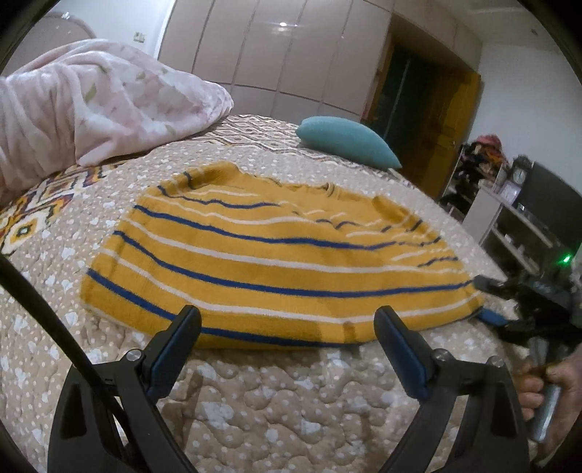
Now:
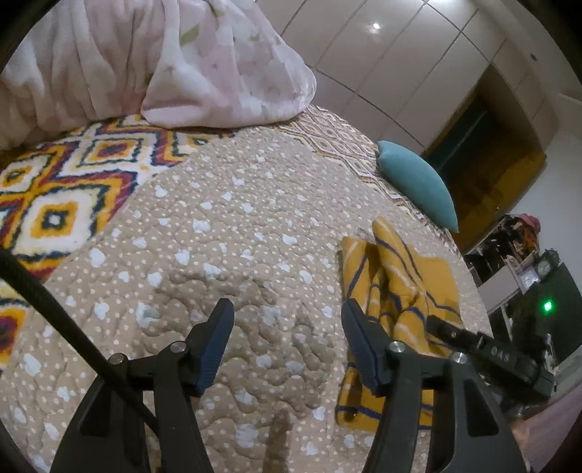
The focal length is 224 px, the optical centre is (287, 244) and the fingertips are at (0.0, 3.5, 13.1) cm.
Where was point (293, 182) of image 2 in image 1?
[191, 166]
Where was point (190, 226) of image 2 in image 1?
[101, 206]
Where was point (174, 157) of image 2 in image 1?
[99, 179]
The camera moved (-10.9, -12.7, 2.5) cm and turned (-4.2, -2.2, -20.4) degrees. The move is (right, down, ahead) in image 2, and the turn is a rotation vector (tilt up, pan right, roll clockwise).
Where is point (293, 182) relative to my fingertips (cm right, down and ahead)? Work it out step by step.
In image 1: (191, 166)
Lens distortion: too large to triangulate
Depth by eye: about 34.5 cm
Right of the camera: about 0.8 cm
Down from the camera: about -9.8 cm
Offset = (right, down, depth) - fingertips = (0.8, -9.8, 34.5) - (0.0, 3.5, 13.1) = (0.8, -13.3, 21.4) cm
Between the fingers? no
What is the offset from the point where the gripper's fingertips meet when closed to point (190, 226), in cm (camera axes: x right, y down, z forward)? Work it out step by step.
In image 1: (101, 206)
Lens distortion: too large to triangulate
Depth by eye: about 18.7 cm
Right of the camera: about -8.7 cm
Down from the camera: about -1.6 cm
Offset = (right, down, depth) - fingertips = (-8.7, -1.6, 18.7) - (0.0, 3.5, 13.1) = (-8.7, -5.1, 5.6) cm
Between the fingers? no
